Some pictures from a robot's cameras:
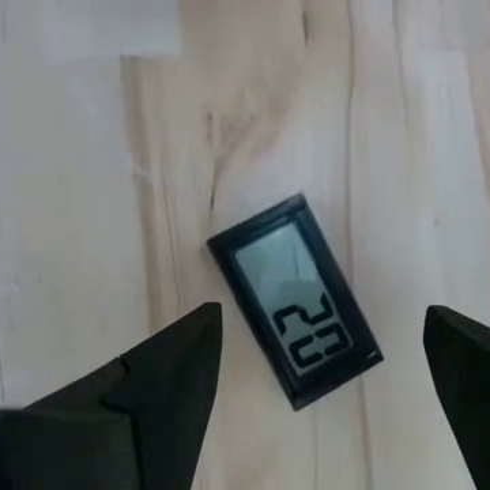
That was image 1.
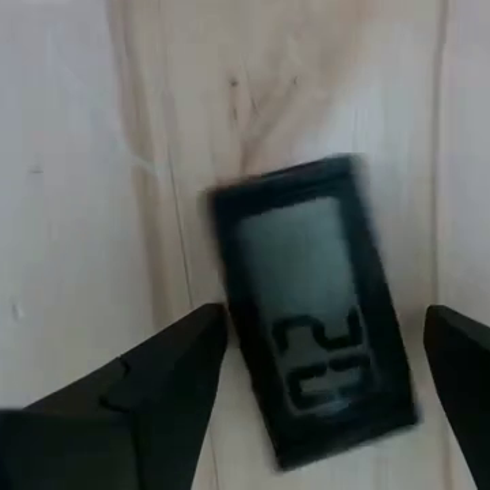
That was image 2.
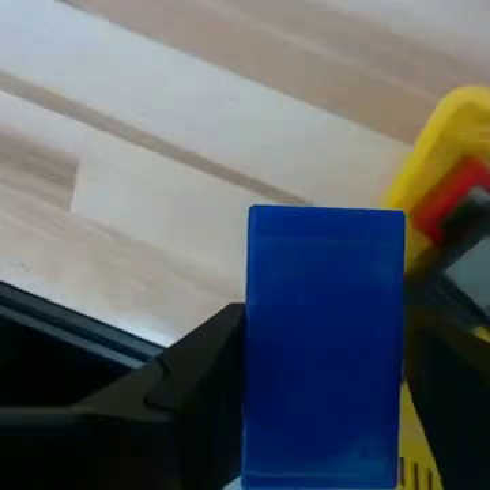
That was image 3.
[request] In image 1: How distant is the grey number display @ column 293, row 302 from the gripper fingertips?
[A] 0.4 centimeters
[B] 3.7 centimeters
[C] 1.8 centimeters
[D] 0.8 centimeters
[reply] B
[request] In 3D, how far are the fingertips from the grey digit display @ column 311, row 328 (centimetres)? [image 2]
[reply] 1.4 centimeters
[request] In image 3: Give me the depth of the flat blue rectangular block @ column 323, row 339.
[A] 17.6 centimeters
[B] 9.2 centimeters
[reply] B
